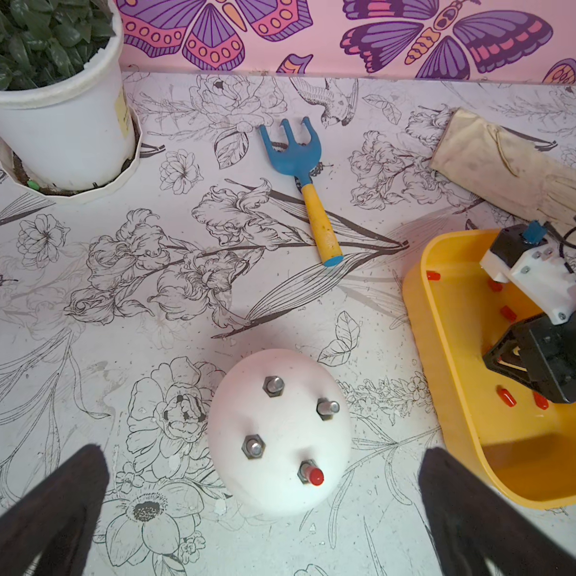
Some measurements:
The distance between the lens and the yellow tray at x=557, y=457 is 34.1cm.
For alignment with the yellow tray, the direction of travel is right.
